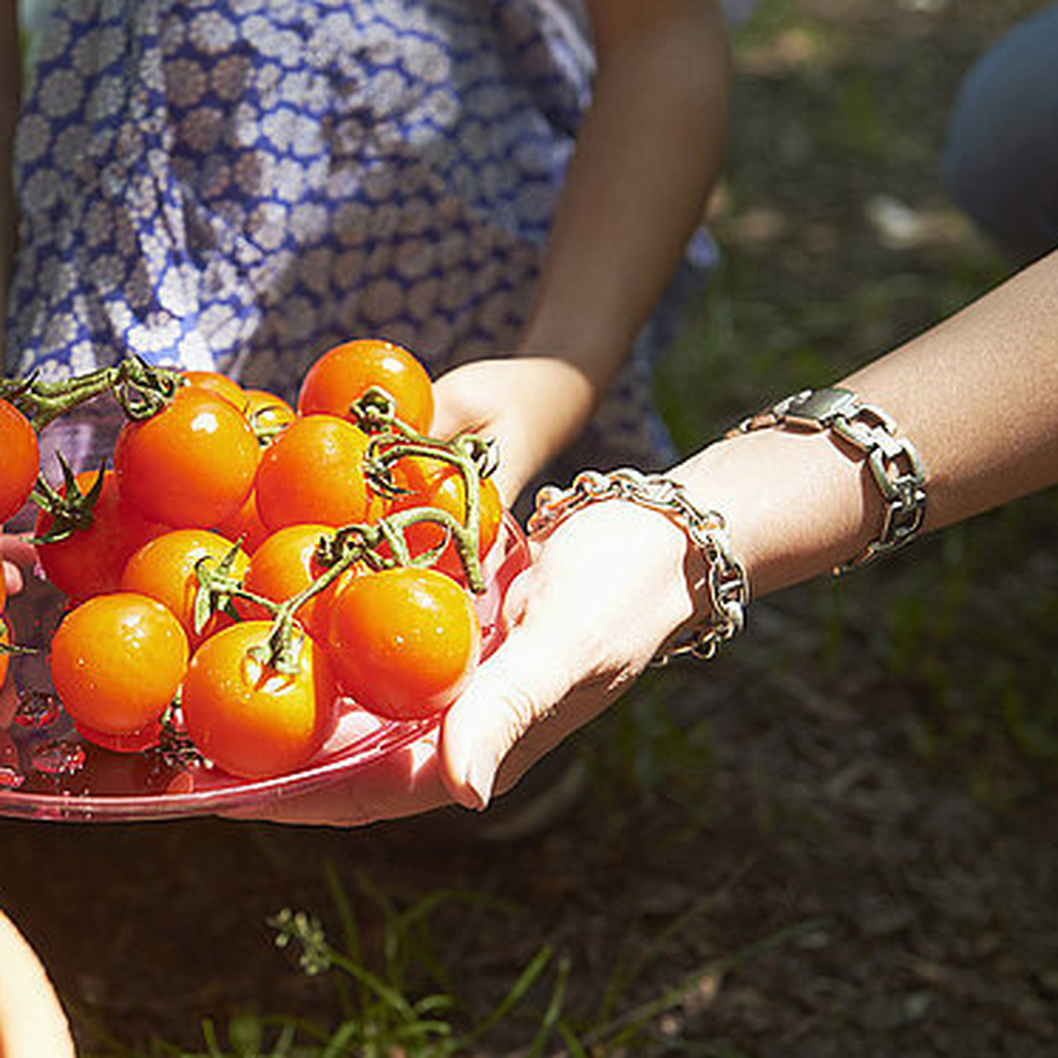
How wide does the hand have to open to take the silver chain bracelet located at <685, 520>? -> My estimate is 5.6 centimeters.
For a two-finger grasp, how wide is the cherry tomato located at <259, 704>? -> Close to 3.6 centimeters.
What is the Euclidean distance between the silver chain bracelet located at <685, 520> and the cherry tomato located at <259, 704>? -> Close to 13.0 centimeters.
